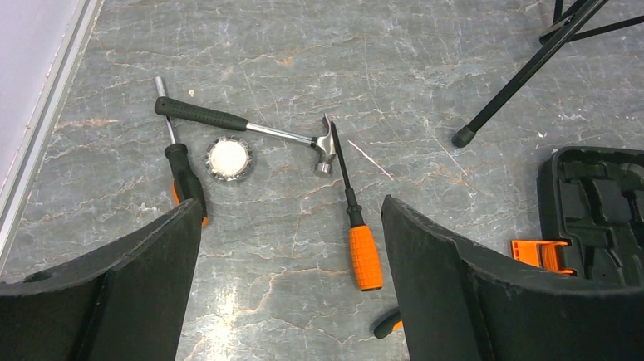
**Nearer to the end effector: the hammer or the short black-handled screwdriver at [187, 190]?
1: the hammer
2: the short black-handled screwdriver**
2: the short black-handled screwdriver

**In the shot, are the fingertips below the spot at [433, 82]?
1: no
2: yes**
2: yes

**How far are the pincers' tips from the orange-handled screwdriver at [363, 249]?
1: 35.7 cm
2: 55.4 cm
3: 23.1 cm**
3: 23.1 cm

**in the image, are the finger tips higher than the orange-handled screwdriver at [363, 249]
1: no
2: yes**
2: yes

